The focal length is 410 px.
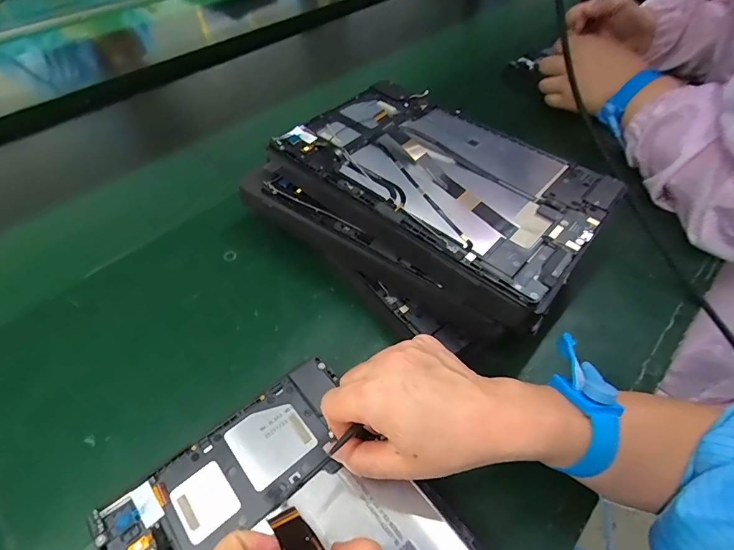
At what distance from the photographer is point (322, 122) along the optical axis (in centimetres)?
36.3

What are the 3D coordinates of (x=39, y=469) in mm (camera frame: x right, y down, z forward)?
(-203, 121, 254)

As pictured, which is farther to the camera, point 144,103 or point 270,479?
point 144,103

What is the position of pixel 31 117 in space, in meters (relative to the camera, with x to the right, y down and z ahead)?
(-0.816, -0.383, 0.996)

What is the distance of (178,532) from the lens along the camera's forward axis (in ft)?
0.702

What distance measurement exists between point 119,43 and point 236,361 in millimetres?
1010

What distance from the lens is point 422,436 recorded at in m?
0.191

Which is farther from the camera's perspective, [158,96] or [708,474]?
[158,96]

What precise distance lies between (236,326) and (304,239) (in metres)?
0.089

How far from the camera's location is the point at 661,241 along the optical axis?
14.26 inches

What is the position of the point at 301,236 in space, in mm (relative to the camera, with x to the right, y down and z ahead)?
(-54, -32, 342)

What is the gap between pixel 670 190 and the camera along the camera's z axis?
1.260 feet

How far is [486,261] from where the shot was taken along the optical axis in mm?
257

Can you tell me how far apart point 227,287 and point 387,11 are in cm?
123.4

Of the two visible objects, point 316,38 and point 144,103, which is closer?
point 144,103

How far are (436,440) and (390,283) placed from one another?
0.453 ft

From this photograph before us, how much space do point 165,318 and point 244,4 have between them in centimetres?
113.2

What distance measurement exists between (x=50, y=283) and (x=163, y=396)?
7.35 inches

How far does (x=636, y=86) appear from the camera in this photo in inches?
16.56

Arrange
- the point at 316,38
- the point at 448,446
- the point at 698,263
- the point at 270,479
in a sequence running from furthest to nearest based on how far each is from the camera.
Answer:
the point at 316,38 > the point at 698,263 > the point at 270,479 > the point at 448,446

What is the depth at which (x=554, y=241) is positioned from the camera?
27.0 cm

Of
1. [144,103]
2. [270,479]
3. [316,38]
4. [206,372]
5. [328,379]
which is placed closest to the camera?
[270,479]

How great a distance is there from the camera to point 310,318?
0.327m
